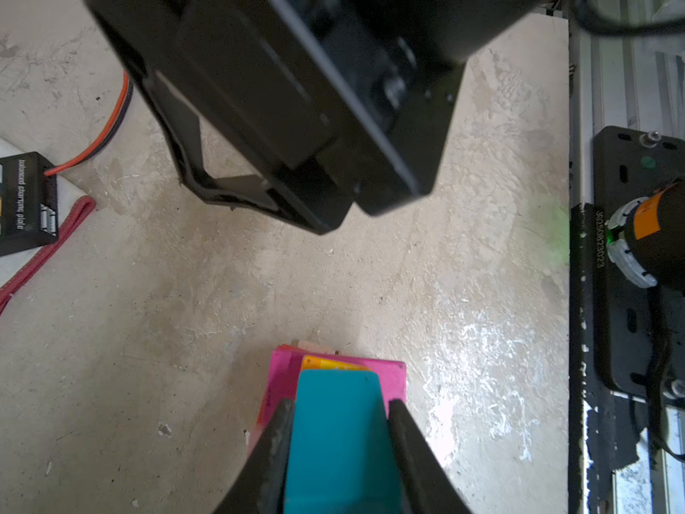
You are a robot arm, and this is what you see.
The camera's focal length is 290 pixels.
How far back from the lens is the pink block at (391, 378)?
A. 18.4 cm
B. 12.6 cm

B

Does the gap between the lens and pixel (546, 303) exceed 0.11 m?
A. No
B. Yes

B

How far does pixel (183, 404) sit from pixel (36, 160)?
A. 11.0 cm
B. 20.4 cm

B

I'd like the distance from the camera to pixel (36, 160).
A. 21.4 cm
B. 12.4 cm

A

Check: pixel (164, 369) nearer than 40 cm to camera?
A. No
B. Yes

B

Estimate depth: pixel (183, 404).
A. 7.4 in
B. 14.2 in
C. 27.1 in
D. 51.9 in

A

